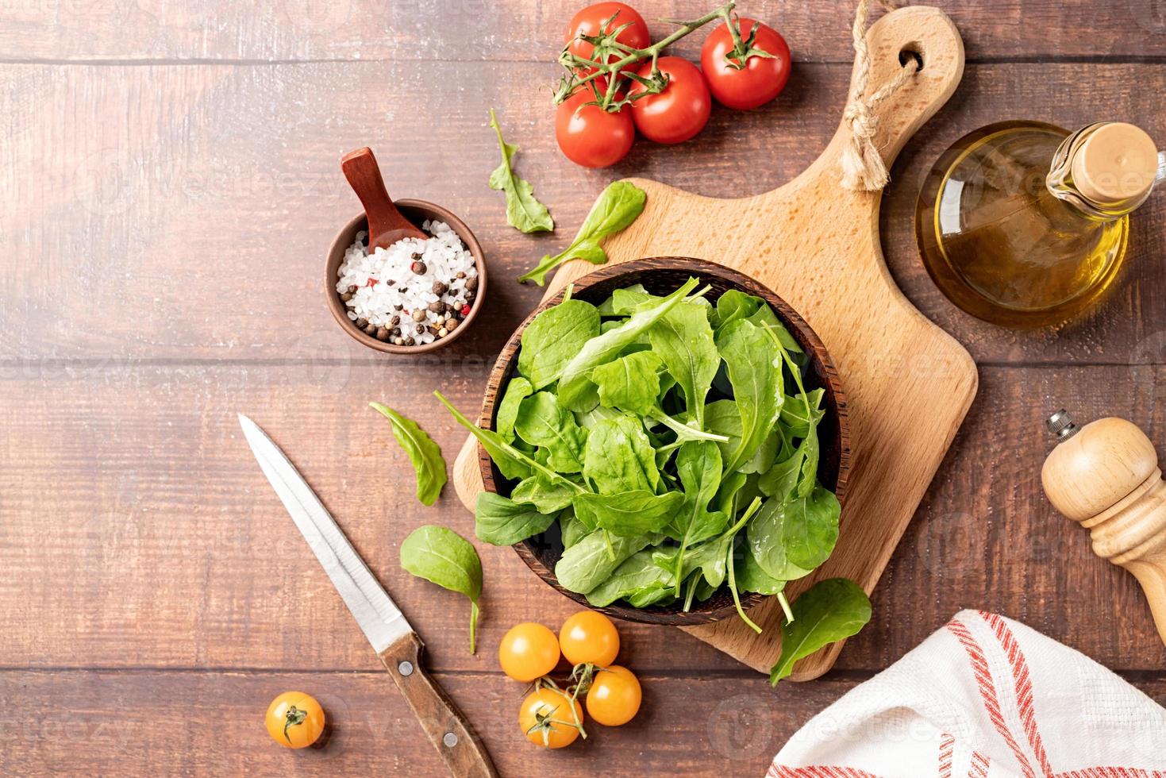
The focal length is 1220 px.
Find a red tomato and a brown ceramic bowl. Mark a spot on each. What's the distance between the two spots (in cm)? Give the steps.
Red tomato: pixel (755, 67), depth ≈ 69.4 cm
Brown ceramic bowl: pixel (663, 285), depth ≈ 64.2 cm
Offset in the image plane ≈ 13.9 cm
Depth offset = 69.4 - 64.2 = 5.2 cm
Total distance = sqrt(offset in the image plane^2 + depth offset^2) = sqrt(13.9^2 + 5.2^2) = 14.8 cm
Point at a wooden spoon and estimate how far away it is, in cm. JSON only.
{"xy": [377, 201], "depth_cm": 67.9}
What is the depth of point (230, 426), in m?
0.744
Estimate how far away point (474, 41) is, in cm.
74.0
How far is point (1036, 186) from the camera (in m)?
0.649
